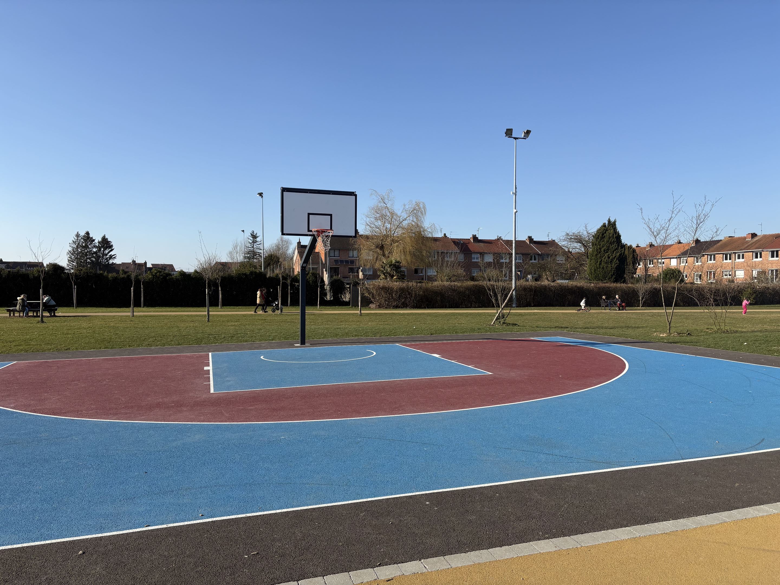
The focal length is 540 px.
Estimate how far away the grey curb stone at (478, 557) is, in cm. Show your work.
Opposite edges: (461, 555), (499, 550)
True size: about 25.9 cm
Size in the image = sqrt((499 - 461)^2 + (555 - 550)^2) = 38 px
Distance from the camera = focal length * true size / size in the image = 540 * 25.9 / 38 = 368.1 cm
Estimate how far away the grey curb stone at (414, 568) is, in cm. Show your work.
Opposite edges: (396, 565), (428, 570)
True size: about 21.6 cm
Size in the image = sqrt((428 - 396)^2 + (570 - 565)^2) = 32 px
Distance from the camera = focal length * true size / size in the image = 540 * 21.6 / 32 = 364.5 cm
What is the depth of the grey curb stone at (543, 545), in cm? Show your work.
Opposite edges: (531, 542), (559, 549)
True size: about 21.1 cm
Size in the image = sqrt((559 - 531)^2 + (549 - 542)^2) = 29 px
Distance from the camera = focal length * true size / size in the image = 540 * 21.1 / 29 = 392.9 cm
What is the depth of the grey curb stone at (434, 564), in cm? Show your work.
Opposite edges: (421, 560), (451, 567)
True size: about 20.7 cm
Size in the image = sqrt((451 - 421)^2 + (567 - 560)^2) = 31 px
Distance from the camera = focal length * true size / size in the image = 540 * 20.7 / 31 = 360.6 cm
